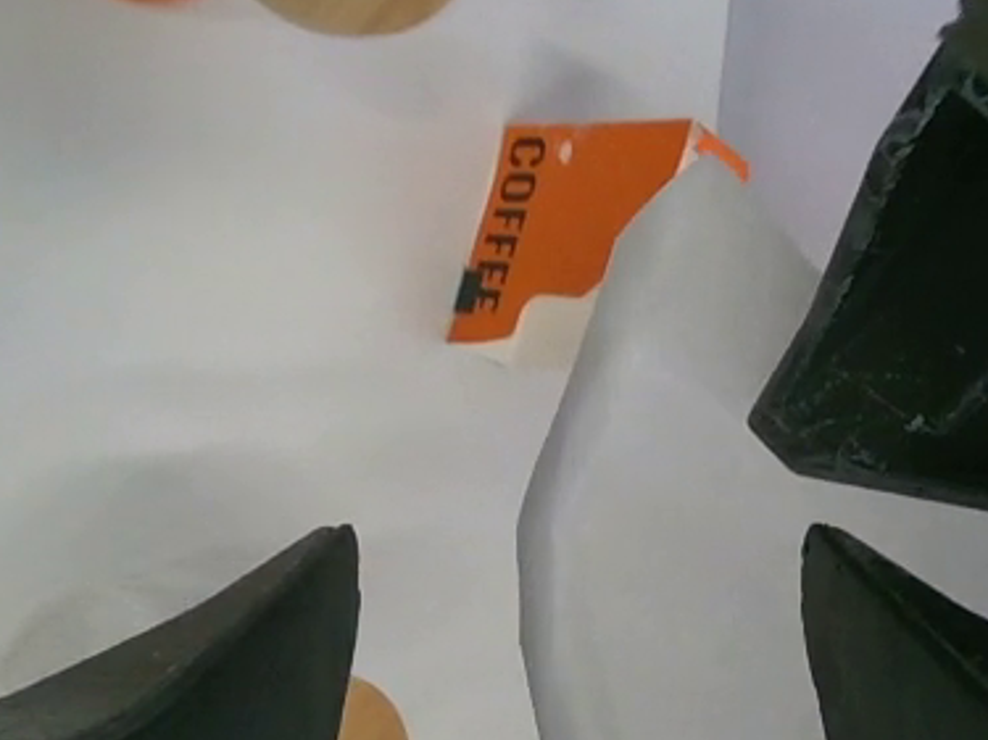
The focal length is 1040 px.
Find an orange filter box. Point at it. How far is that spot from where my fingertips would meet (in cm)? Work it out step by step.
Where the fingertips would meet: pixel (575, 537), depth ≈ 14.9 cm
Orange filter box: pixel (575, 183), depth ≈ 52.1 cm
Ahead = object depth - fingertip depth = 52.1 - 14.9 = 37.2 cm
Right of the fingertips ≈ -0.3 cm
Down from the fingertips ≈ -13.7 cm
Total distance = √(ahead² + right² + down²) = √(37.2² + (-0.3)² + (-13.7)²) = 39.6 cm
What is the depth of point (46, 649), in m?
0.408
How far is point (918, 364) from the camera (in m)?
0.127
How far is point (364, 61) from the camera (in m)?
0.484
